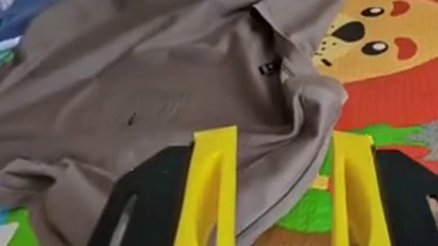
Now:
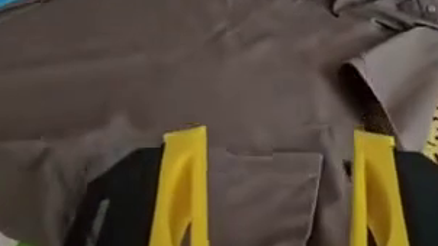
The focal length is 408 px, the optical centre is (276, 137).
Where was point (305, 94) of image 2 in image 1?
[209, 60]
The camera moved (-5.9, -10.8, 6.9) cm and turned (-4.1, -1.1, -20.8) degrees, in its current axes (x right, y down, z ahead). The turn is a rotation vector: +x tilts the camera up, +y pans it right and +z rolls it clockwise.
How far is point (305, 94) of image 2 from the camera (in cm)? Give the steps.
Match in image 1: (209, 60)
Lens distortion: small
Without the rotation = (209, 60) rotated by (4.1, 1.1, 20.8) degrees = (253, 12)
Disparity in y = 12 - 94 = -82 px
Pixels from centre = 12 - 137 = -125 px
Depth = (focal length * move down - pixels from centre * move ahead) / disparity = (408 * (-10.8) - (-125) * 6.9) / (-82) = (-4406.4 - (-862.5)) / (-82) = -3543.9 / (-82) = 43.2 cm
